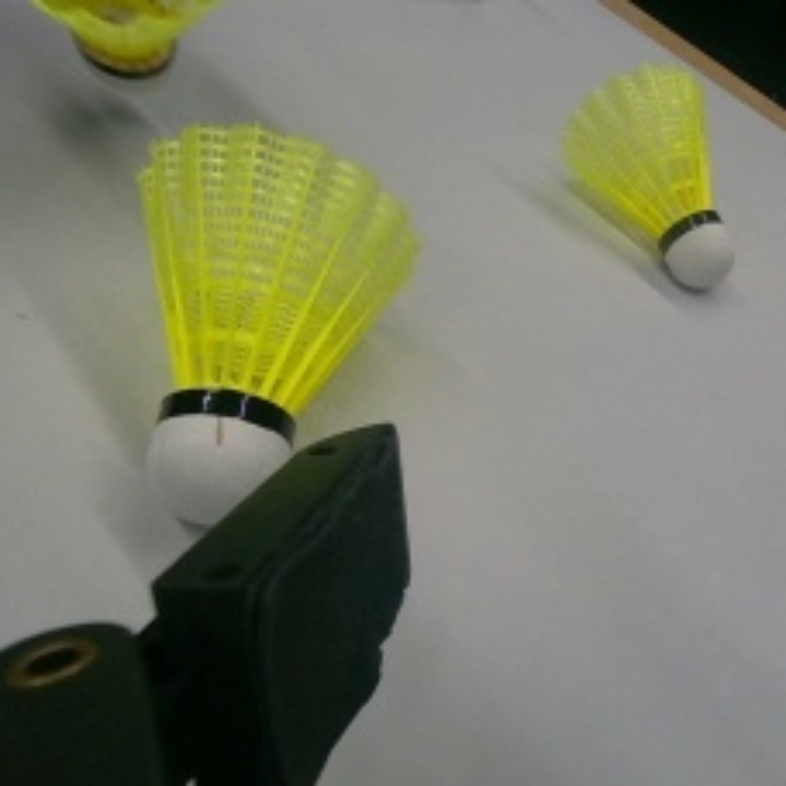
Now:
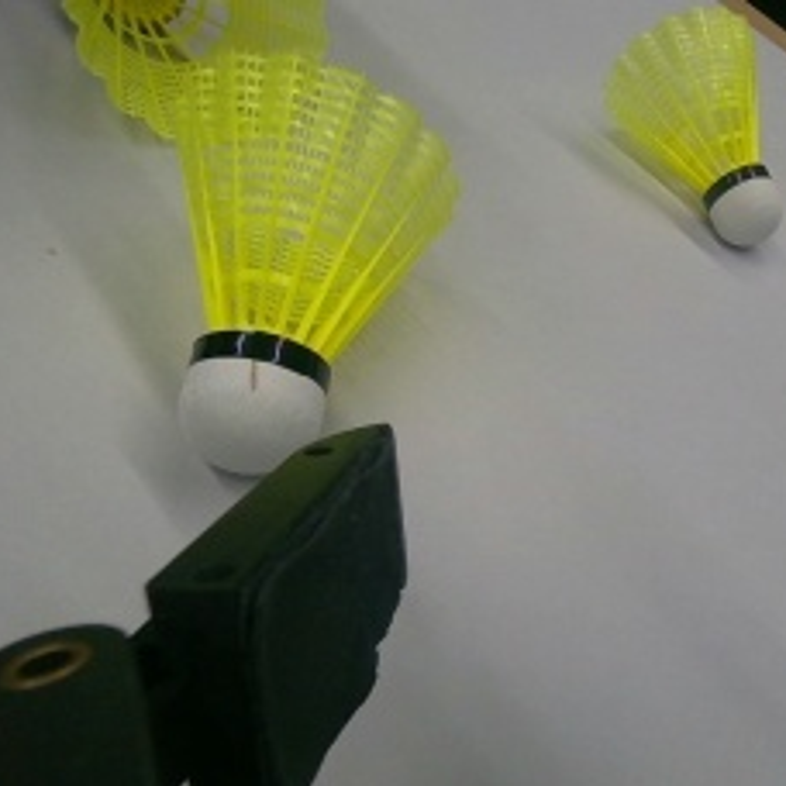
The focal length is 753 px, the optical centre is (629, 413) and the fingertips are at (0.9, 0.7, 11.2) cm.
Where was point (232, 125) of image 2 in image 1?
[197, 194]
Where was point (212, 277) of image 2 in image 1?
[179, 337]
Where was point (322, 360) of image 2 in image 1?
[287, 414]
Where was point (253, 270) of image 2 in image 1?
[219, 329]
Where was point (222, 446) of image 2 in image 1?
[188, 499]
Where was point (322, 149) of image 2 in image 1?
[283, 214]
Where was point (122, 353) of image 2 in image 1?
[91, 413]
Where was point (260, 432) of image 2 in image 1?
[226, 485]
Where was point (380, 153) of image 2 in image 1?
[340, 216]
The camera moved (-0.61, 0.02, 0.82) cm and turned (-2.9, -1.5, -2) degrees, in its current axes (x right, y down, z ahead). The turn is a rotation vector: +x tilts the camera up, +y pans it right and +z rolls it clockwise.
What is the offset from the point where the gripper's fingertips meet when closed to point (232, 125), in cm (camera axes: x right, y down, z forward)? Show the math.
Same point in image 1: (197, 194)
Lens distortion: small
Corrected for the turn = (197, 194) rotated by (2.9, 1.5, 2) degrees = (224, 141)
Parallax in y = 141 − 125 = 16 px
Pixels from centre = 141 − 413 = -272 px
Depth = (focal length × move down − pixels from centre × move ahead) / parallax = (753 × 0.02 − (-272) × 0.82) / 16 = (15.06 − (-223.04)) / 16 = 238.1 / 16 = 14.9 cm
Right of the camera = (x − centre x) × depth / focal length = (232 − 629) × 14.9 / 753 = -7.9 cm
Down from the camera = (y − centre y) × depth / focal length = (125 − 413) × 14.9 / 753 = -5.7 cm
Offset = (right, down, depth) − fingertips = (-7.9, -5.7, 14.9) − (0.9, 0.7, 11.2) = (-8.8, -6.4, 3.7) cm
Between the fingers? no
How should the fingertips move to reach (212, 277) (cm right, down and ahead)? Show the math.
Same point in image 1: (179, 337)
Lens distortion: small
Corrected for the turn = (179, 337) rotated by (2.9, 1.5, 2) degrees = (206, 284)
Parallax in y = 284 − 277 = 7 px, too small to triangulate
Depth by eye ≈ 15.0 cm
Right of the camera = (x − centre x) × depth / focal length = (212 − 629) × 15.0 / 753 = -8.3 cm
Down from the camera = (y − centre y) × depth / focal length = (277 − 413) × 15.0 / 753 = -2.7 cm
Offset = (right, down, depth) − fingertips = (-8.3, -2.7, 15.0) − (0.9, 0.7, 11.2) = (-9.2, -3.4, 3.8) cm
Between the fingers? no
